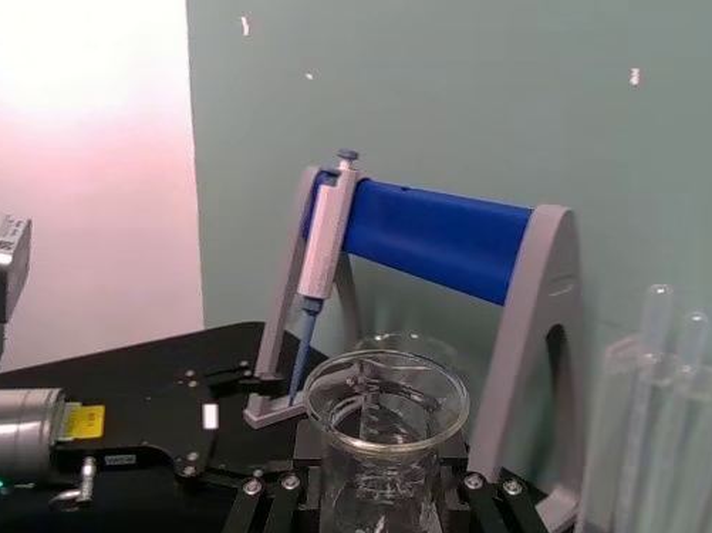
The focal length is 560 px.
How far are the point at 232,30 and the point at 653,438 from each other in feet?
2.532

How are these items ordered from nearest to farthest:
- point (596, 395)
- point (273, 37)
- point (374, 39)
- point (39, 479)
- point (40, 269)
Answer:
point (39, 479) → point (596, 395) → point (374, 39) → point (273, 37) → point (40, 269)

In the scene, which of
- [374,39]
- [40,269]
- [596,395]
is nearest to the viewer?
[596,395]

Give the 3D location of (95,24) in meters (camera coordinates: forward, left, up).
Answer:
(0.888, 0.419, 0.390)

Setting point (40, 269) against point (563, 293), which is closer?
point (563, 293)

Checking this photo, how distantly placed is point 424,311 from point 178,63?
26.17 inches

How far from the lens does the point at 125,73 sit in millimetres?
929

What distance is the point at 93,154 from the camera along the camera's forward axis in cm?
93.7

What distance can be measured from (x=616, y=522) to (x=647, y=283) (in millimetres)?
179

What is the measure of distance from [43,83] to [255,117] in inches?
13.92

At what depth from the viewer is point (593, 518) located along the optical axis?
40.1 cm

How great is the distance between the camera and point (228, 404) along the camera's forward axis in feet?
2.057

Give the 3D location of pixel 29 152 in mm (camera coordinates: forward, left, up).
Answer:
(888, 526, 183)

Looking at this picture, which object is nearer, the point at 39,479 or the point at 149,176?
the point at 39,479

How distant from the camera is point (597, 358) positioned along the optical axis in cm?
44.8

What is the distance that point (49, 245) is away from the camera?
94.0cm

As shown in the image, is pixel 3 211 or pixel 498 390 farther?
pixel 3 211

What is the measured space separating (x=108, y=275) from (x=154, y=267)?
3.16 inches

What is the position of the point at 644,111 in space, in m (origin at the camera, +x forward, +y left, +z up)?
(0.388, -0.201, 0.108)

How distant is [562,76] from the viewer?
433mm

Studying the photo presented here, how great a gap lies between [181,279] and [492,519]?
40.13 inches

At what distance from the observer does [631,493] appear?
17.06 inches

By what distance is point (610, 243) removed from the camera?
0.424 m
